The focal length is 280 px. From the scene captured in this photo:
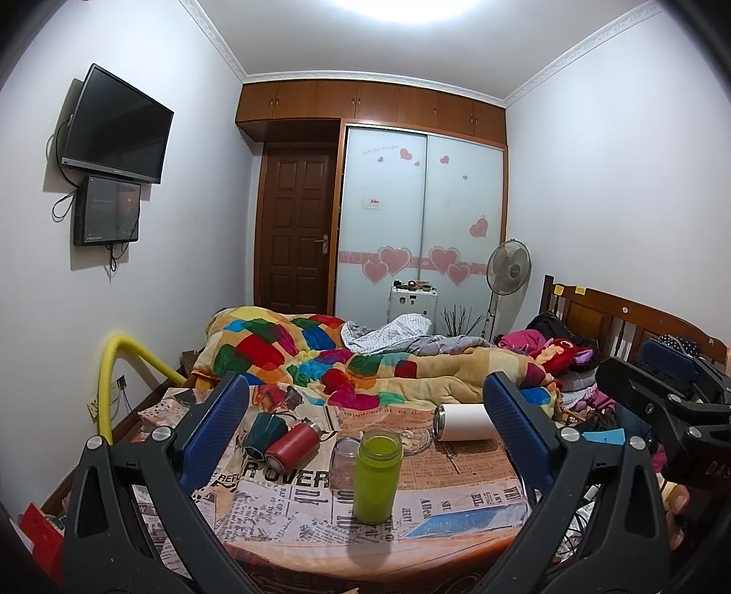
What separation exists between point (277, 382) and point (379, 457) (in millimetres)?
605

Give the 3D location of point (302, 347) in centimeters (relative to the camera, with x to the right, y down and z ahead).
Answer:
(-26.8, 22.4, 114.6)

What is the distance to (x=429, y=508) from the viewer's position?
366 mm

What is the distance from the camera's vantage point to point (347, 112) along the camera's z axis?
6.817 feet

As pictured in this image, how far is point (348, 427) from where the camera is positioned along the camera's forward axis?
0.703 meters

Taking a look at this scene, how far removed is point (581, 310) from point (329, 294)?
191.1 cm

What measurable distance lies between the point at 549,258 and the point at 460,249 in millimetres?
844

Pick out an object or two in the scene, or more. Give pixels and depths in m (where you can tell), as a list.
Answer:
- yellow pipe (106, 367)
- white cup (464, 423): 0.509 m
- clear glass (345, 462)
- red cup (293, 448): 0.444 m
- colourful quilt (320, 352): 1.152 m
- dark green cup (263, 432): 0.461 m

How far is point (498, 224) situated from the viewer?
2.341m

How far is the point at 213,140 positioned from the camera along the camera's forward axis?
1.749m

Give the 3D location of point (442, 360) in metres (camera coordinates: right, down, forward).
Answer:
(0.277, 0.238, 0.974)

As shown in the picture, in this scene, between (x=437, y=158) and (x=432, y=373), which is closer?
(x=432, y=373)

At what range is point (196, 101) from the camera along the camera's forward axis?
52.25 inches

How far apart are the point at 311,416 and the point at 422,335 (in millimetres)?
667

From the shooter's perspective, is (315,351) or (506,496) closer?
(506,496)

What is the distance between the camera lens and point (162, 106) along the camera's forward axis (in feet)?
3.073

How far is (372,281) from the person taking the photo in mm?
2415

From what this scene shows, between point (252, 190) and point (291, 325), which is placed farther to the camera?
point (252, 190)
